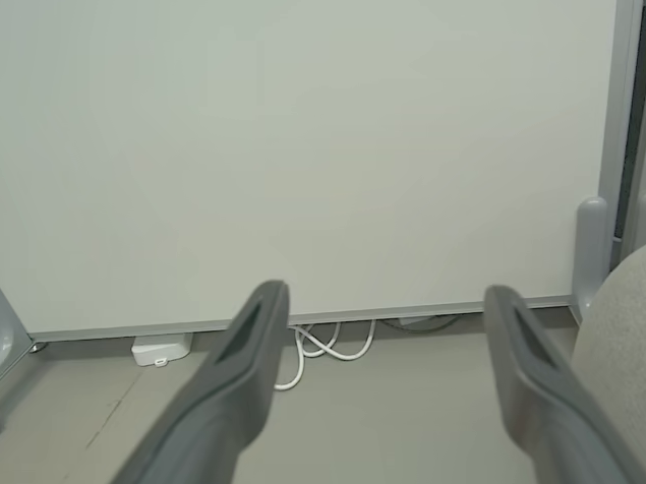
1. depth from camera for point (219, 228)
The depth is 749 millimeters.
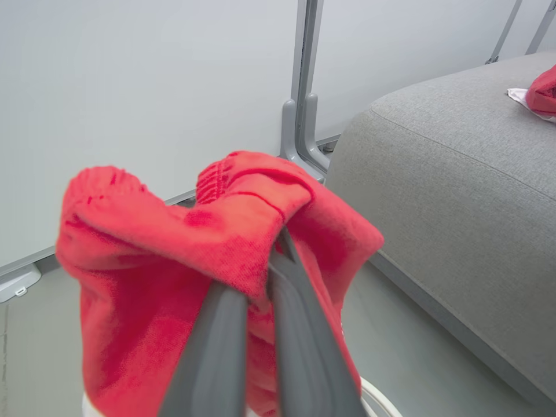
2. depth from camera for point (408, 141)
The depth is 418 millimeters.
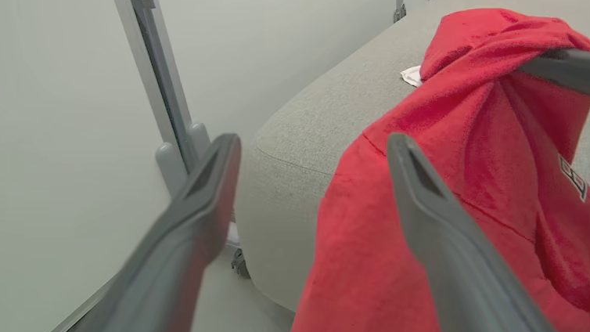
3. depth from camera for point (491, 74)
The depth is 152 millimeters.
